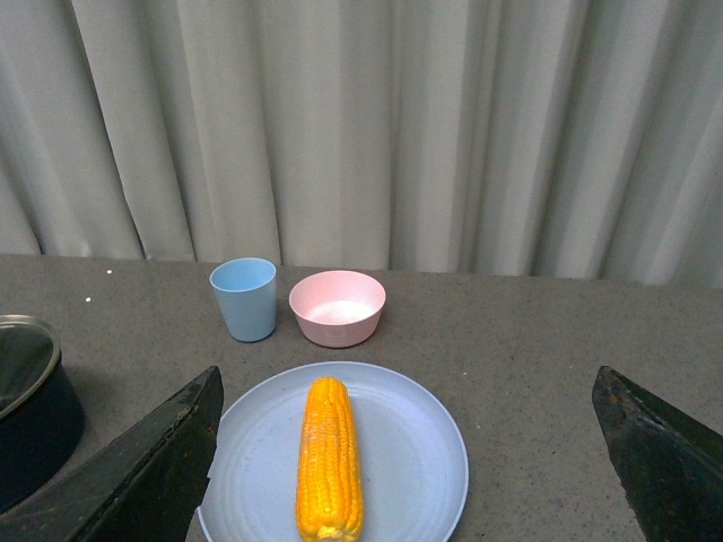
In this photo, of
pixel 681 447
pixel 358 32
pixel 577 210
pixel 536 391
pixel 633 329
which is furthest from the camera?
pixel 577 210

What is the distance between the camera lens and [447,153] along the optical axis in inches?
24.13

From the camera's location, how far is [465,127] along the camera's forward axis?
59.6 centimetres

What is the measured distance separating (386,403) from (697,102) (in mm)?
535

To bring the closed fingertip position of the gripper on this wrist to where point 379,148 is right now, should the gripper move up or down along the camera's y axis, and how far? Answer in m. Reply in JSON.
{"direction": "up", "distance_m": 0.198}

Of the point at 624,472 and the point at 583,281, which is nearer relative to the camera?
the point at 624,472

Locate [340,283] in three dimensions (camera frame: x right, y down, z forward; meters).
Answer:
(-0.029, 0.010, 0.616)

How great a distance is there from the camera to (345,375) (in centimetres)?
47.3

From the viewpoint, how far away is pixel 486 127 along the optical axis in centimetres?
62.4

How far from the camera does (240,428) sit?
41.4 cm

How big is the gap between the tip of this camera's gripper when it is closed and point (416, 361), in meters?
0.43

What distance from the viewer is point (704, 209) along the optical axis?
0.62 meters

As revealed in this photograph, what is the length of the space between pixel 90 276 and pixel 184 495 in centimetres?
73.2

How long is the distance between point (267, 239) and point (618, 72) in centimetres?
52.2

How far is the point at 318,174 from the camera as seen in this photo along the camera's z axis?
632mm

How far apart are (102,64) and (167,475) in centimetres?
63.8

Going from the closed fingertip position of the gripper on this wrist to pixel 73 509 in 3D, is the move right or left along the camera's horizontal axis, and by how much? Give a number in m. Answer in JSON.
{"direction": "left", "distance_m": 0.047}

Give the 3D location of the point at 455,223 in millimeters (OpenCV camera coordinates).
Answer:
(139, -79, 669)

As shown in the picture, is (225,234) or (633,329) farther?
(225,234)

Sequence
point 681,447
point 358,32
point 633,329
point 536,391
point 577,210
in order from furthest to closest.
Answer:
point 577,210 > point 633,329 > point 358,32 > point 536,391 > point 681,447

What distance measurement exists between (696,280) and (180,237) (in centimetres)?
80.0

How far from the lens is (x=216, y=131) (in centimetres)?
59.8

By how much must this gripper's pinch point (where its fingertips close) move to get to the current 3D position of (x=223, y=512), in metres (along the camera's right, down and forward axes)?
(-0.117, 0.162, 0.249)

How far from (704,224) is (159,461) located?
77.3 cm

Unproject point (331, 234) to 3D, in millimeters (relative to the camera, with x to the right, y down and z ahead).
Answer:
(-46, -64, 682)

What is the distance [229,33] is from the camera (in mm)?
540

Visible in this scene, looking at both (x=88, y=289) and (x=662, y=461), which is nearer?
(x=662, y=461)
